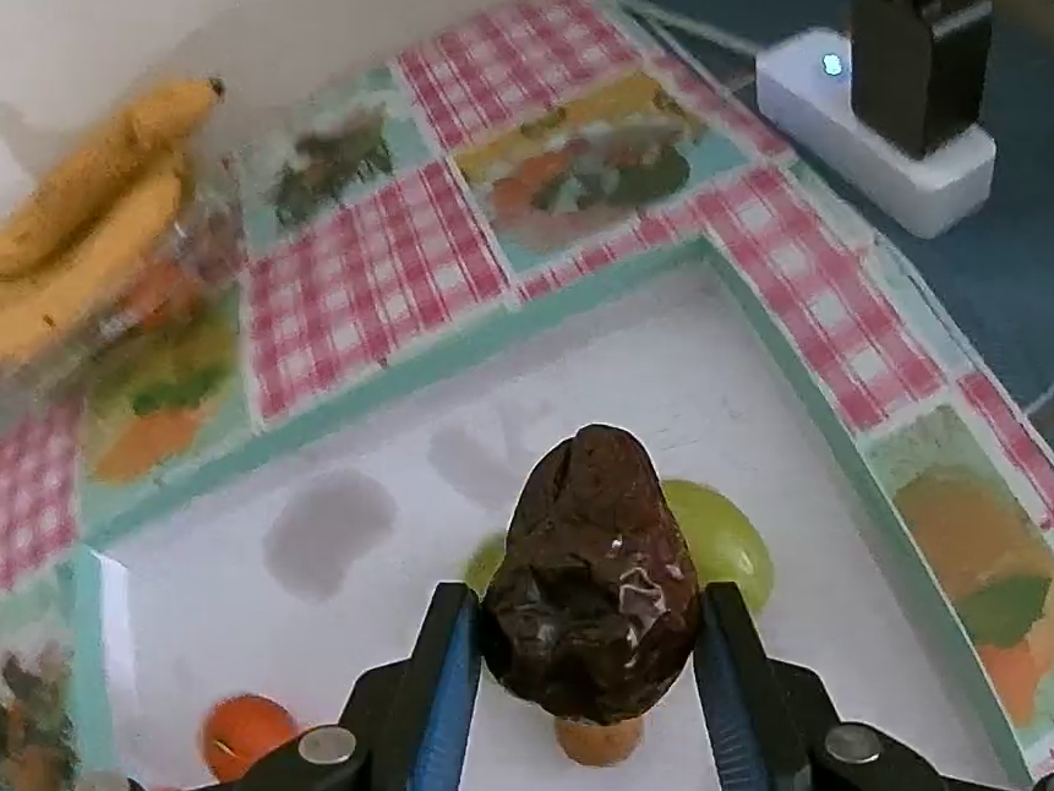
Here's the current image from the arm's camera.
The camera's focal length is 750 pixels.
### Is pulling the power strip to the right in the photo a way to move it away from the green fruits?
yes

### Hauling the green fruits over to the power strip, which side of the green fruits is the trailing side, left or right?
left

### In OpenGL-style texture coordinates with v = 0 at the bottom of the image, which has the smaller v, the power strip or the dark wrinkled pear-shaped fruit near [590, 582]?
the dark wrinkled pear-shaped fruit

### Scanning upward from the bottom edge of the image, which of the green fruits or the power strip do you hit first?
the green fruits

